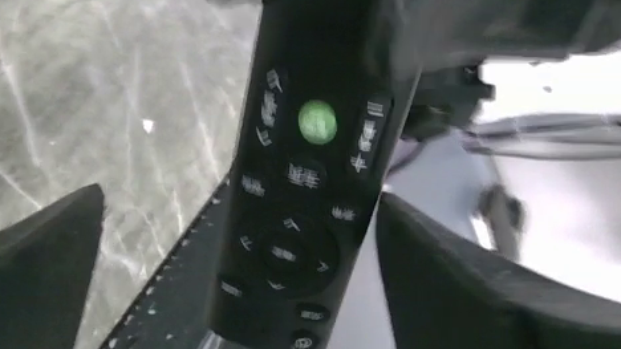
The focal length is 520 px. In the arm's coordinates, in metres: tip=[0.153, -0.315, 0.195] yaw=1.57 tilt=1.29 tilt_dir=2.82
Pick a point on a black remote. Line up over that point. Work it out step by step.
Black remote: pixel (301, 177)
Spot straight below the gripper: (239, 201)
Error right in the picture ~ -0.012 m (measured in the arm's xy plane; from this camera angle, the point appears right of the landing spot)
Error up in the picture ~ 0.001 m
Picture right, in the arm's axes = (cos(yaw), sin(yaw)) = (cos(1.57), sin(1.57)) = (0.001, 1.000)
Picture up, in the arm's axes = (-sin(yaw), cos(yaw)) = (-1.000, 0.001)
Move = error right * picture right + error up * picture up = -0.012 * (0.001, 1.000) + 0.001 * (-1.000, 0.001) = (-0.001, -0.012) m
Target = tip + move = (0.153, -0.315) + (-0.001, -0.012) = (0.152, -0.327) m
Distance to move = sqrt((-0.001)**2 + (-0.012)**2) = 0.012 m
Lined up before moving (within 0.02 m)? 0.012 < 0.02, so yes
